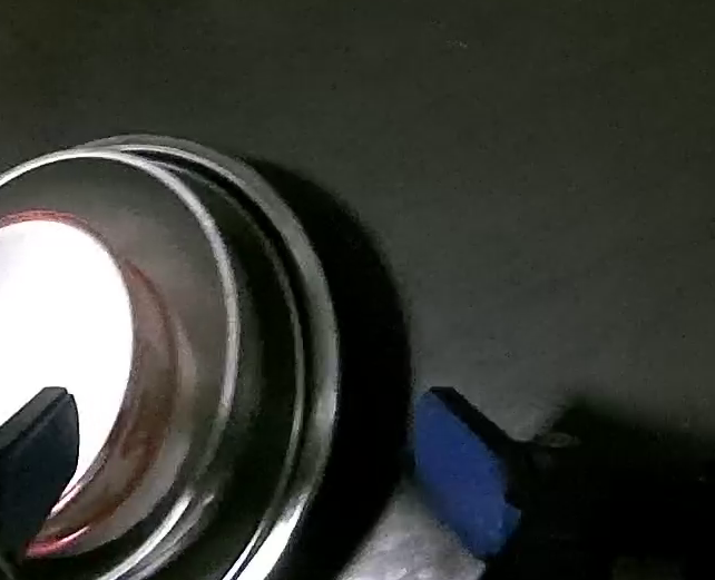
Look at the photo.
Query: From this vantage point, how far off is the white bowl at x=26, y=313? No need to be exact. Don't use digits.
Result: two hundred millimetres
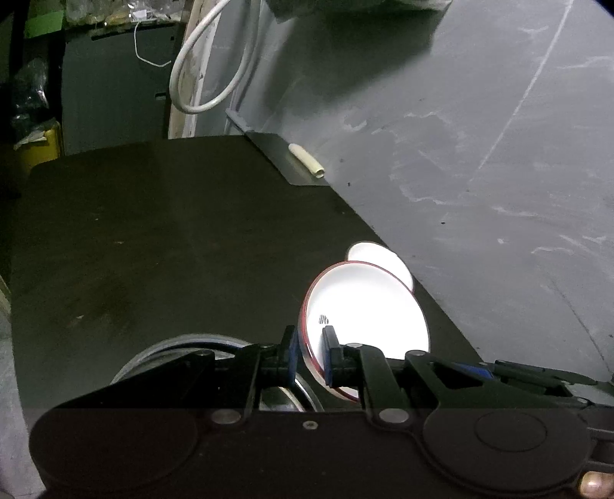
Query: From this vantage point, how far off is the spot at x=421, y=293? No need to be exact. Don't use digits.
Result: three hundred seventy-four millimetres
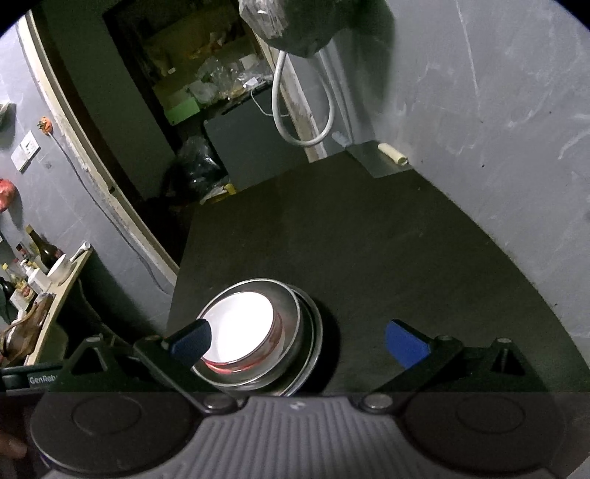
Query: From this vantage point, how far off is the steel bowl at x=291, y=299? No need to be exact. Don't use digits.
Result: two hundred sixty-five millimetres
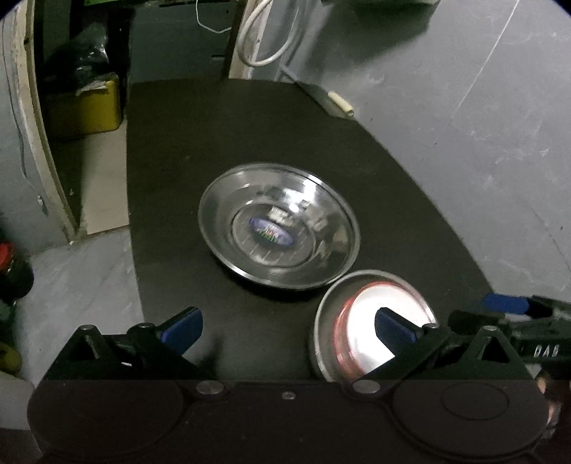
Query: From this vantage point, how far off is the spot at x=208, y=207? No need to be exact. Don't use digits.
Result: two hundred forty-four millimetres
